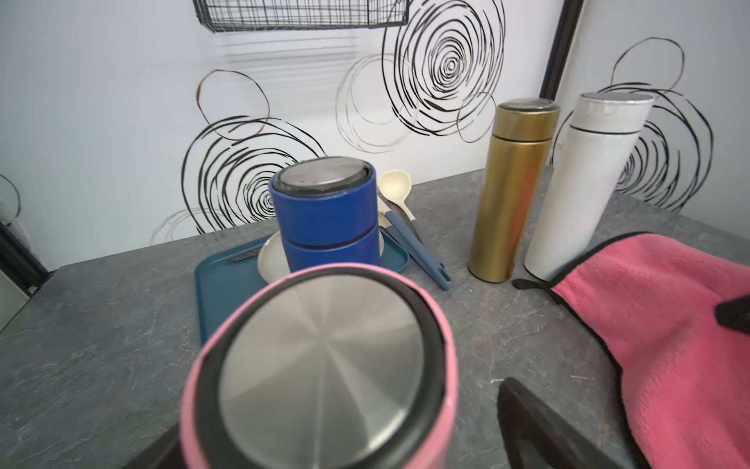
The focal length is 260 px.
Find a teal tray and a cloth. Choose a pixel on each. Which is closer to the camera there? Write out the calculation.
Teal tray: pixel (227, 276), depth ~ 42.2 cm
Cloth: pixel (647, 290), depth ~ 26.6 cm
Comparison: 26.6 < 42.2
Closer: cloth
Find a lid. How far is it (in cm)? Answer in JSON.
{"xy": [527, 116], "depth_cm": 26.8}
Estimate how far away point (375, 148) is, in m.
0.638
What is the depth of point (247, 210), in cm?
59.1
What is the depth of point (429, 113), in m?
0.644
